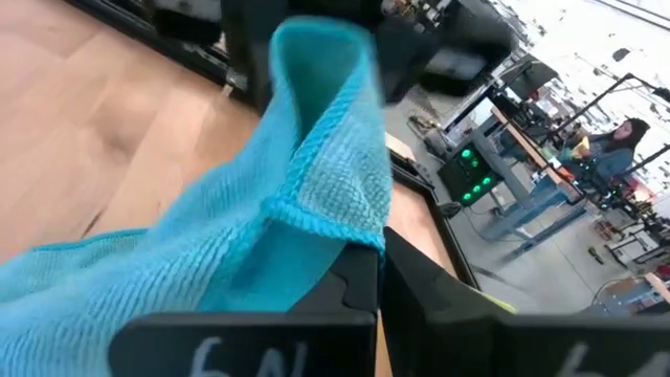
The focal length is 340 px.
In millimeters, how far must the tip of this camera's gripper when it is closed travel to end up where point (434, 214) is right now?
565

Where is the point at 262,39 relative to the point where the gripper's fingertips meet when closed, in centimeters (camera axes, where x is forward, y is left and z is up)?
(4.7, 4.5, 8.8)

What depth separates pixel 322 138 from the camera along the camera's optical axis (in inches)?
4.01

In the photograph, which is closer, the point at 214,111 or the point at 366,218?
the point at 366,218

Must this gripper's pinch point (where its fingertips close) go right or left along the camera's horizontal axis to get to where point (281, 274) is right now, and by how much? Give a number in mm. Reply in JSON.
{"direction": "left", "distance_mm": 27}

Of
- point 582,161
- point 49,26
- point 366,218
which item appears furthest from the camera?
point 582,161

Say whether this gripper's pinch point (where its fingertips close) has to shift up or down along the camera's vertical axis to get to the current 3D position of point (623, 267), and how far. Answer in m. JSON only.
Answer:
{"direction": "down", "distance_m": 0.912}

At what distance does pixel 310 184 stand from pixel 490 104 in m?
4.28

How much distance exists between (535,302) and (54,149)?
11.370 ft

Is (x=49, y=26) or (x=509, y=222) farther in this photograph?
(x=509, y=222)

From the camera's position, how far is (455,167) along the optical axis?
3574 millimetres

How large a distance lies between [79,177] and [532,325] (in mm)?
315

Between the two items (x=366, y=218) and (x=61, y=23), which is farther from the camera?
(x=61, y=23)

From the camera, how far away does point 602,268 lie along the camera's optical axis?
3985 mm

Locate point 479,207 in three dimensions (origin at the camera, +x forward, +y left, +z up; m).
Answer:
(3.567, -1.525, -0.205)

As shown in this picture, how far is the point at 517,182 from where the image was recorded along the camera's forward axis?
125.59 inches

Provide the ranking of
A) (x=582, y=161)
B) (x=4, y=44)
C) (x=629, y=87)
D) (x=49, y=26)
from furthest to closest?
(x=629, y=87)
(x=582, y=161)
(x=49, y=26)
(x=4, y=44)

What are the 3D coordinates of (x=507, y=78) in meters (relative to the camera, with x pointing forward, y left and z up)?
(3.869, -1.974, 1.271)

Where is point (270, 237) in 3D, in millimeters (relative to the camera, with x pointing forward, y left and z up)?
(100, 19, -14)

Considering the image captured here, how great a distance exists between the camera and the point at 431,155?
3909mm

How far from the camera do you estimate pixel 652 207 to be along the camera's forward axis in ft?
11.67

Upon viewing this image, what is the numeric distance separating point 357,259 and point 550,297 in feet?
12.70

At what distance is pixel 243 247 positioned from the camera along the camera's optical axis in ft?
0.31

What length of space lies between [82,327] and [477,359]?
10.4cm

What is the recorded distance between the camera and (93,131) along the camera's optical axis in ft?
0.97

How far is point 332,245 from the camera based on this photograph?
0.09 metres

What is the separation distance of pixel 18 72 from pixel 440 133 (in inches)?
172.66
